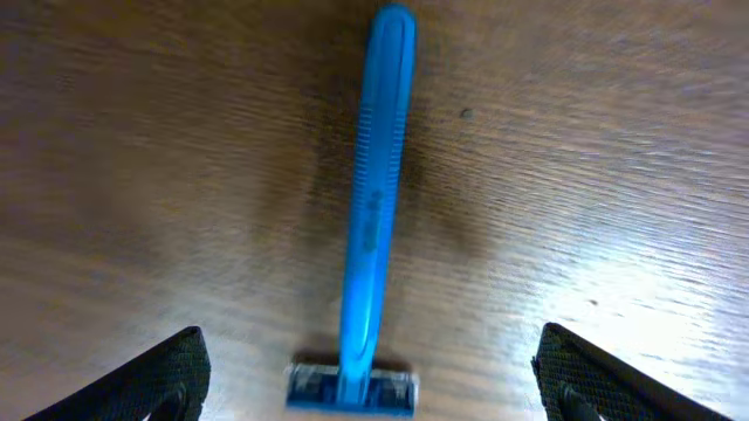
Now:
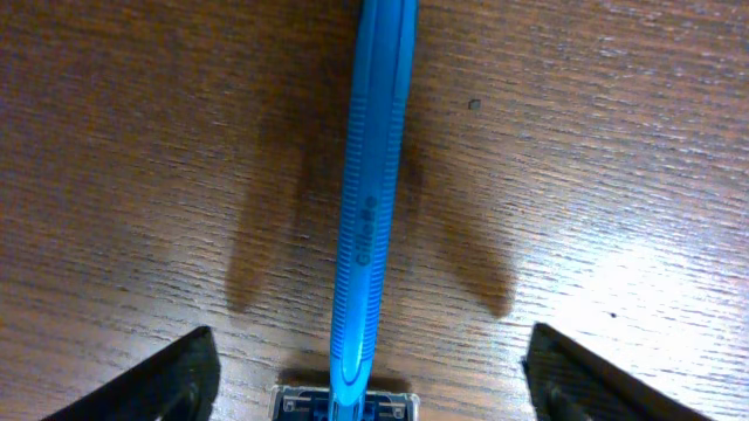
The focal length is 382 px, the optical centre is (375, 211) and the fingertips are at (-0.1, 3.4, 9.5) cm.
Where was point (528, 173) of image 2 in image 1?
[514, 173]
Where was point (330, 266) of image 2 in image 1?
[341, 257]
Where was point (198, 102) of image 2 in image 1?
[226, 110]
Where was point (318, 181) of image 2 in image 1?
[331, 180]
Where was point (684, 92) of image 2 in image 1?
[644, 104]
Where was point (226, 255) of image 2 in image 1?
[245, 245]
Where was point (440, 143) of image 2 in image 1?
[436, 146]
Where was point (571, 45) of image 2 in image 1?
[548, 62]
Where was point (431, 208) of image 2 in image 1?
[429, 204]
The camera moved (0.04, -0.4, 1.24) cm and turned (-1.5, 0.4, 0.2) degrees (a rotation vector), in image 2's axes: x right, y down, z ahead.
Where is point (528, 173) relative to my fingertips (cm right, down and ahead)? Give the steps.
Match in image 1: (514, 173)
Lens distortion: small
Corrected for the turn = (514, 173) rotated by (1.5, -0.4, -0.2) degrees = (511, 162)
Parallax in x = 511 − 528 = -17 px
Pixels from centre = 511 − 375 = 136 px
Depth = (focal length × move right − pixels from centre × move ahead) / parallax = (382 × 0.04 − 136 × 1.24) / (-17) = (15.28 − 168.64) / (-17) = -153.36 / (-17) = 9.0 cm
Right of the camera = (x − centre x) × depth / focal length = (528 − 375) × 9.0 / 382 = 3.6 cm
Down from the camera = (y − centre y) × depth / focal length = (173 − 211) × 9.0 / 382 = -0.9 cm
Offset = (right, down, depth) − fingertips = (3.6, -0.9, 9.0) − (-0.1, 3.4, 9.5) = (3.7, -4.3, -0.5) cm
If I closed now, would that point be between the fingertips? no
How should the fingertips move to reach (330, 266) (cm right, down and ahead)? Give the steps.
Match in image 1: (341, 257)
Lens distortion: small
Corrected for the turn = (341, 257) rotated by (1.5, -0.4, -0.2) degrees = (339, 247)
Parallax in y = 247 − 266 = -19 px
Pixels from centre = 247 − 211 = 36 px
Depth = (focal length × move down − pixels from centre × move ahead) / parallax = (382 × (-0.4) − 36 × 1.24) / (-19) = (-152.8 − 44.64) / (-19) = -197.44 / (-19) = 10.4 cm
Right of the camera = (x − centre x) × depth / focal length = (330 − 375) × 10.4 / 382 = -1.2 cm
Down from the camera = (y − centre y) × depth / focal length = (266 − 211) × 10.4 / 382 = 1.5 cm
Offset = (right, down, depth) − fingertips = (-1.2, 1.5, 10.4) − (-0.1, 3.4, 9.5) = (-1.1, -1.9, 0.9) cm
If I closed now, would that point be between the fingertips? no
